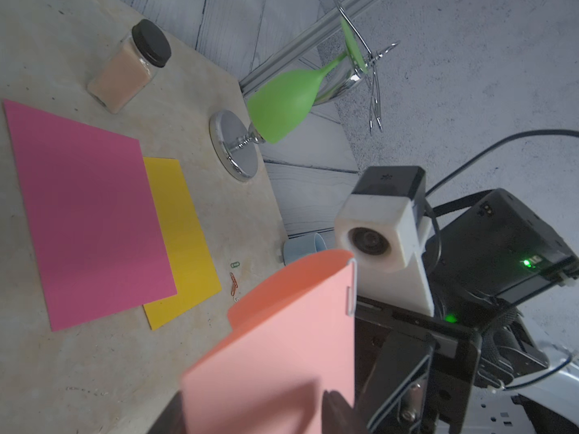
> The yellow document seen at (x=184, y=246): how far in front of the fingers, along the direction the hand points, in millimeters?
291 mm.
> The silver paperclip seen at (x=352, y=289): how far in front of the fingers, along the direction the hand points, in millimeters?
18 mm.
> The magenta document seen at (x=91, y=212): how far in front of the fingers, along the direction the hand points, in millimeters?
213 mm.
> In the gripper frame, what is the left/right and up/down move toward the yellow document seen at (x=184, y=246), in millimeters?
Left 95 mm; down 98 mm.
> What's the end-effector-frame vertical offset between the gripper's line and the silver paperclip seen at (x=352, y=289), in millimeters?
Up 30 mm.
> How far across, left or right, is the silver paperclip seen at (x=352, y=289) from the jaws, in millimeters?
Right 36 mm.
